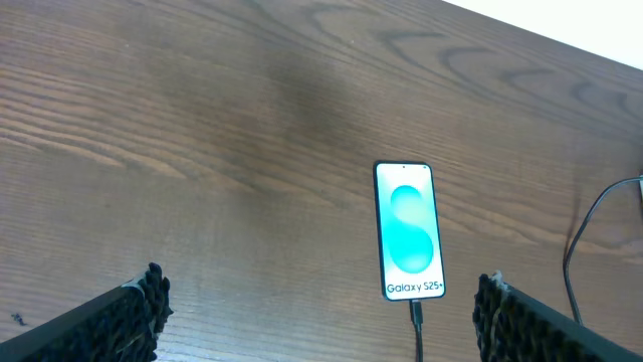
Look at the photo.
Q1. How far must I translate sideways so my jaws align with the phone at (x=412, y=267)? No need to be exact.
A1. Close to 10 cm to the right.

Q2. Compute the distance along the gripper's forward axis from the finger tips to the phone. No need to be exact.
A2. Approximately 22 cm.

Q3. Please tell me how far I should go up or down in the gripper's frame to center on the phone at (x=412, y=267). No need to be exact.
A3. It's 18 cm down.

